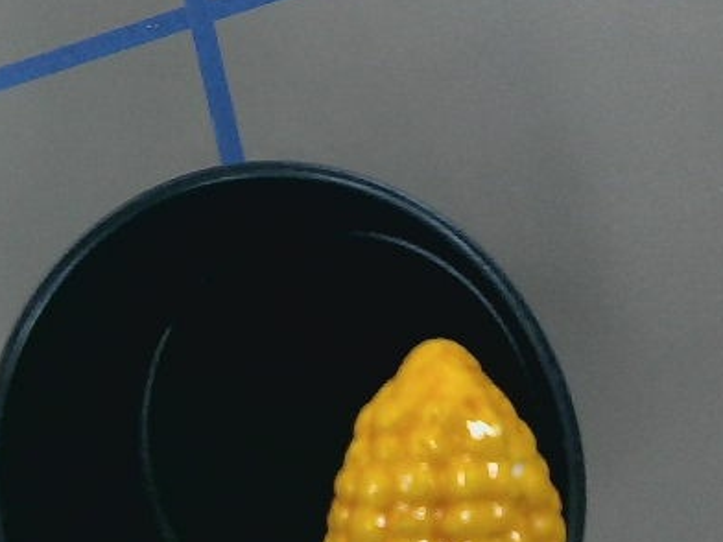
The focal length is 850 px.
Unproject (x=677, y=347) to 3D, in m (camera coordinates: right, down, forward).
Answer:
(0.111, 0.027, 0.301)

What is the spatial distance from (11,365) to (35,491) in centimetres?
4.4

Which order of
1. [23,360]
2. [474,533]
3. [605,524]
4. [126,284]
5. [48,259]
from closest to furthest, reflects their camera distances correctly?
1. [474,533]
2. [23,360]
3. [126,284]
4. [605,524]
5. [48,259]

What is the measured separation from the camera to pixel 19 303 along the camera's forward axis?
353 mm

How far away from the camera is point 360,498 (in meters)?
0.147

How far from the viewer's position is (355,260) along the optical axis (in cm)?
31.2

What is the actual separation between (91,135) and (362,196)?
159 mm

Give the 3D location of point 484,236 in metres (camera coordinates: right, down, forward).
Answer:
(0.046, -0.013, 0.317)

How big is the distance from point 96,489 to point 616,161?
21.7 cm

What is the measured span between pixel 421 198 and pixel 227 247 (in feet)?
0.246

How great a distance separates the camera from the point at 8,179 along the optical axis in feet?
1.172

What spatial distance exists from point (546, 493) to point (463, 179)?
0.187 meters

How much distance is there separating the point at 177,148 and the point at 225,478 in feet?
0.427

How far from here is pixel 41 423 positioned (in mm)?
274

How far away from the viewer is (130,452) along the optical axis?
318 millimetres

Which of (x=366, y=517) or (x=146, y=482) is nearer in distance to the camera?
(x=366, y=517)

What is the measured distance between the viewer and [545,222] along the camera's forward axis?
0.312 m

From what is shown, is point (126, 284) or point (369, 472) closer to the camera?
point (369, 472)

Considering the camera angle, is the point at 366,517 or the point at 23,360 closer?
the point at 366,517

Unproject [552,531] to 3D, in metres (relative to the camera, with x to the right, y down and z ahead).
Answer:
(0.032, 0.043, 0.144)

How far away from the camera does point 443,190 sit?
320 mm

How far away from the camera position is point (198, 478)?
1.051 ft

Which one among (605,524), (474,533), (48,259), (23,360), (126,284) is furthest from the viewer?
(48,259)
